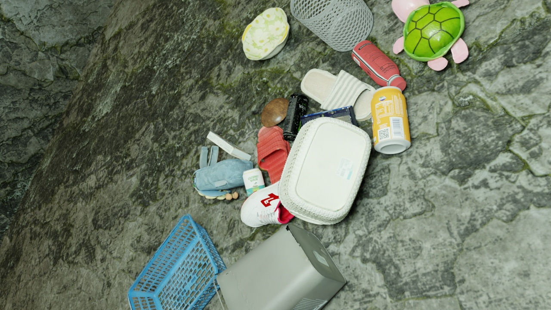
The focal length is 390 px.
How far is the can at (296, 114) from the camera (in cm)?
112.0
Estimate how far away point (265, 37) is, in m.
1.28
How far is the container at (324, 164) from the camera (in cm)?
89.3
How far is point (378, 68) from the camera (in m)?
0.95
